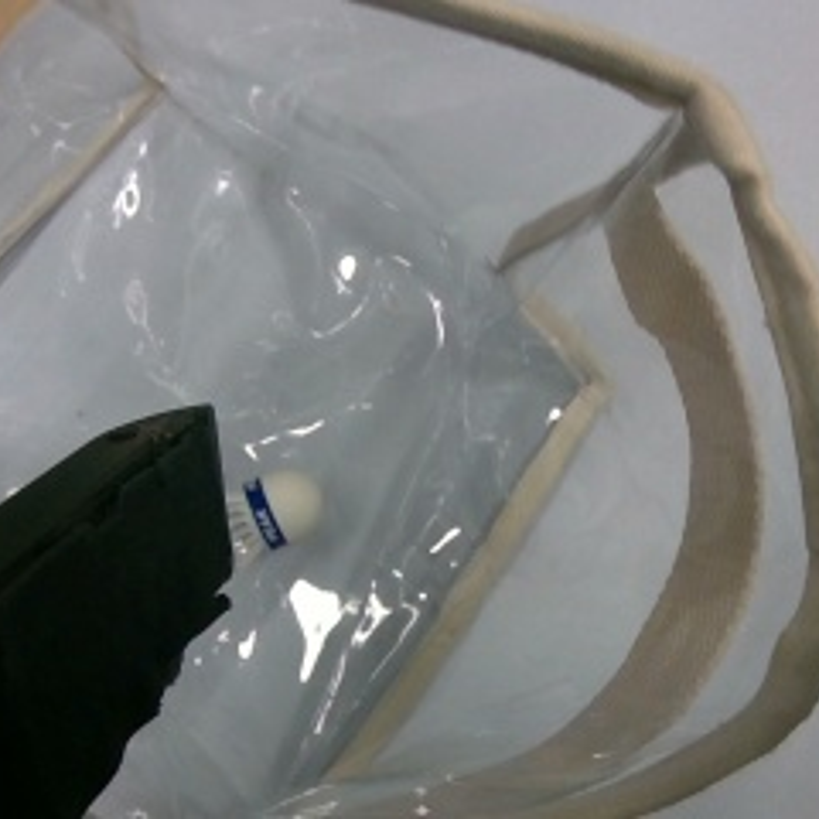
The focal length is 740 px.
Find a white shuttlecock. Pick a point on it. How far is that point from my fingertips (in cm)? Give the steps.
Where the fingertips would meet: at (585, 459), depth ≈ 11.4 cm
White shuttlecock: at (274, 510), depth ≈ 28.3 cm
Ahead = object depth - fingertip depth = 28.3 - 11.4 = 16.9 cm
Right of the fingertips ≈ -10.4 cm
Down from the fingertips ≈ 3.1 cm
Distance = sqrt(ahead^2 + right^2 + down^2) = sqrt(16.9^2 + (-10.4)^2 + 3.1^2) = 20.1 cm
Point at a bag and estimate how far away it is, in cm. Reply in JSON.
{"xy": [349, 220], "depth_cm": 31.0}
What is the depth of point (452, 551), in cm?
27.6
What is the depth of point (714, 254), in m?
0.307
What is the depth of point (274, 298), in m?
0.302
